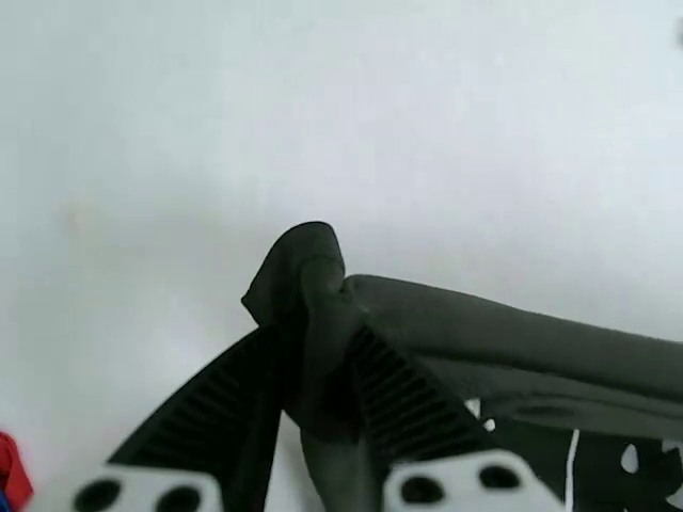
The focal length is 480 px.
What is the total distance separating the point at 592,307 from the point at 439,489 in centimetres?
19.5

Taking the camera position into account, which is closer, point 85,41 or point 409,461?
point 409,461

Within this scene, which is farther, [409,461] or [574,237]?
[574,237]

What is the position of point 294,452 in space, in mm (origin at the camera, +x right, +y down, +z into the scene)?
(-18, 99, 236)

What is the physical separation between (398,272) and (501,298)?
0.051 meters

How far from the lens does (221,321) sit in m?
0.247

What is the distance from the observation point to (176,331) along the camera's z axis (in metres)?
0.248

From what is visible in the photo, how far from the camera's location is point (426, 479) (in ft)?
0.244

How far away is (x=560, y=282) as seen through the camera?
0.235 metres

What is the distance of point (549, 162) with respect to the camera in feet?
0.799

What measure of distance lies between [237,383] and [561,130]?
21.5 cm

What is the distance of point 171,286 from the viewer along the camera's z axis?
251 millimetres

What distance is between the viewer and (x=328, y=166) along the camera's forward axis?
0.254 meters

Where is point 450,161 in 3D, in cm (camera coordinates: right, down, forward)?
(6.2, -4.5, 24.9)

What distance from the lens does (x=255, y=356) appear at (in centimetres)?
11.0

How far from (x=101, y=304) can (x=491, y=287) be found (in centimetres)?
19.8

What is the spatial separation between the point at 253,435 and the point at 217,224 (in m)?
0.176

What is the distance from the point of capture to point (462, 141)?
249 millimetres

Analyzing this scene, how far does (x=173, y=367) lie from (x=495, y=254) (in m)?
0.170

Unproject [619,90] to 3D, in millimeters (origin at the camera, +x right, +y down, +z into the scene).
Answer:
(144, -80, 244)
